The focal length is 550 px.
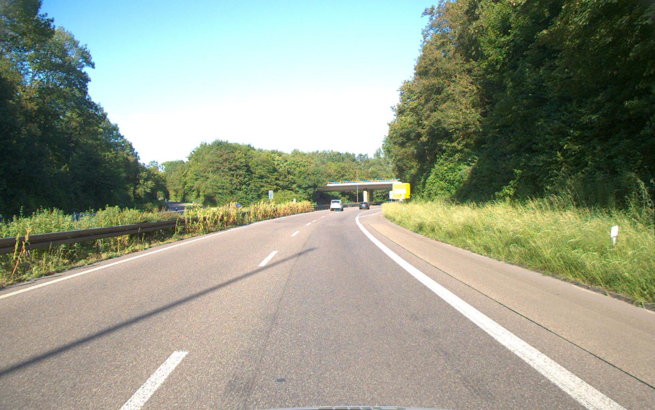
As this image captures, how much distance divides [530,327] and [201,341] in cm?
410

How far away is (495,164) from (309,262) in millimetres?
17874

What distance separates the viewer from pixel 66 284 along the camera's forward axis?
10108 mm

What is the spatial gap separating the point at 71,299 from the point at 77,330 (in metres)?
2.32

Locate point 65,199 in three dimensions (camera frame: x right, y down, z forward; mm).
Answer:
(-27731, -219, 57140)

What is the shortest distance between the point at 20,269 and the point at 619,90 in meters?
17.3

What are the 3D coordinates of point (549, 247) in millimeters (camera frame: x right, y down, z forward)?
(4945, 1000, 12577)

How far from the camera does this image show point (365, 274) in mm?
11882

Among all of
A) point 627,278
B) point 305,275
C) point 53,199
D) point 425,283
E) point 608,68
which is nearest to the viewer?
point 627,278

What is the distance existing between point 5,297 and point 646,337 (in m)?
9.19

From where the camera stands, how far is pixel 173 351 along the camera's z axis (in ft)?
18.7

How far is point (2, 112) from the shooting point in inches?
1805

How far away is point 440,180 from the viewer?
4466 centimetres

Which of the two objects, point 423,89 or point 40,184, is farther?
point 40,184

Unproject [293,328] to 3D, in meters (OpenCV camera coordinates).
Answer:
(-0.49, 1.50, 6.83)

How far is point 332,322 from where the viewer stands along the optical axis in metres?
7.13

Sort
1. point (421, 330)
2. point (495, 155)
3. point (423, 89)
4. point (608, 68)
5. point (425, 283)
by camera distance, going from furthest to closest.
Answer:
point (423, 89)
point (495, 155)
point (608, 68)
point (425, 283)
point (421, 330)

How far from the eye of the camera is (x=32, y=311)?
7.63 m

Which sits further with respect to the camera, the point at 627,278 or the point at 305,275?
the point at 305,275

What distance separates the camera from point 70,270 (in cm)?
1216

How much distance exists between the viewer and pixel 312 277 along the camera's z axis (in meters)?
11.5

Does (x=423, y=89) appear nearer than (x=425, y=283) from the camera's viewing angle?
No

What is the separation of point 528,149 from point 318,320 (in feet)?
71.5
